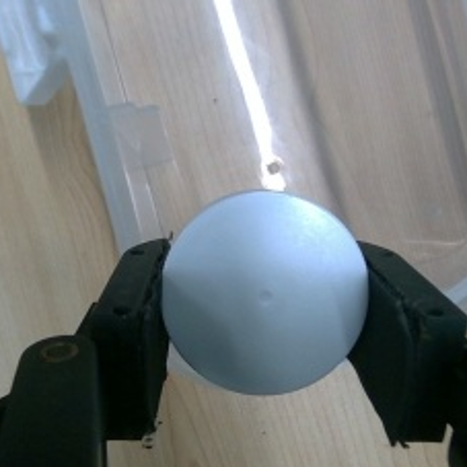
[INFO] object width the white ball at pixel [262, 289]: 4 cm
